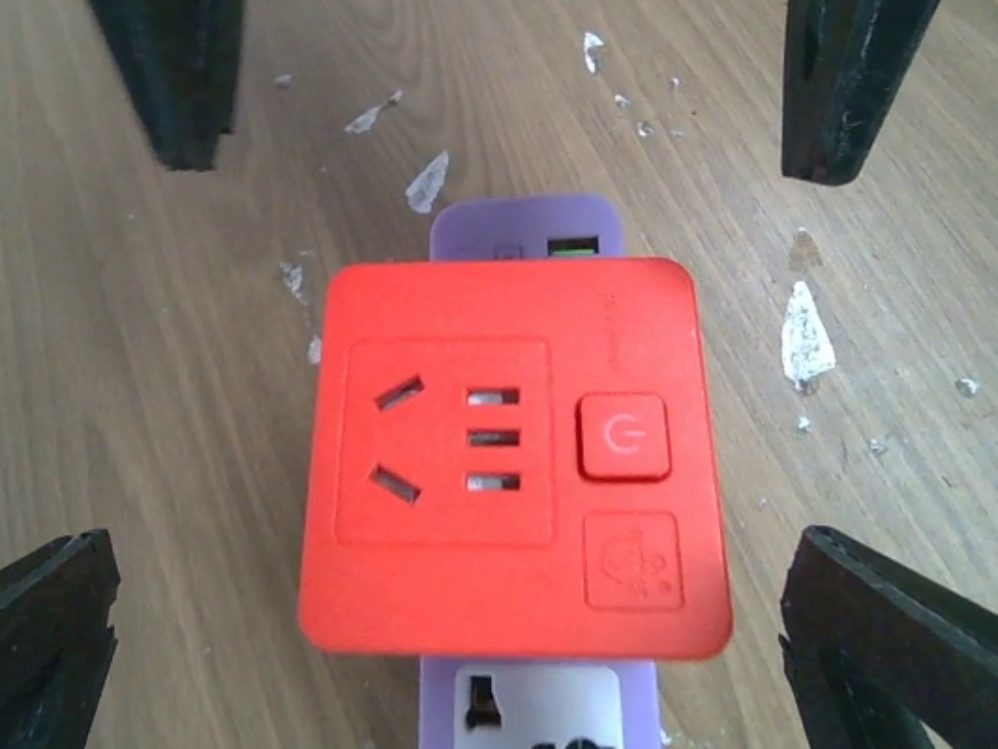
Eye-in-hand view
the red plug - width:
0.058 m.
